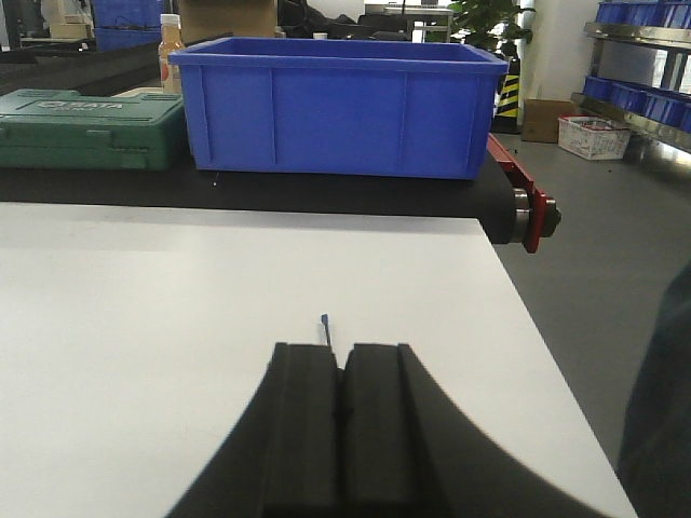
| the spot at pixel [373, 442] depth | 9 cm |
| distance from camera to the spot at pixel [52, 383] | 43 cm |
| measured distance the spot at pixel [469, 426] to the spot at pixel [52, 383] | 44 cm |
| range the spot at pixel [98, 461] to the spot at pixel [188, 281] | 25 cm |
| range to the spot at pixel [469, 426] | 9 cm |
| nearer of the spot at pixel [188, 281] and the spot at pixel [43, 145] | the spot at pixel [188, 281] |
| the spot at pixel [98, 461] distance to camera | 37 cm |
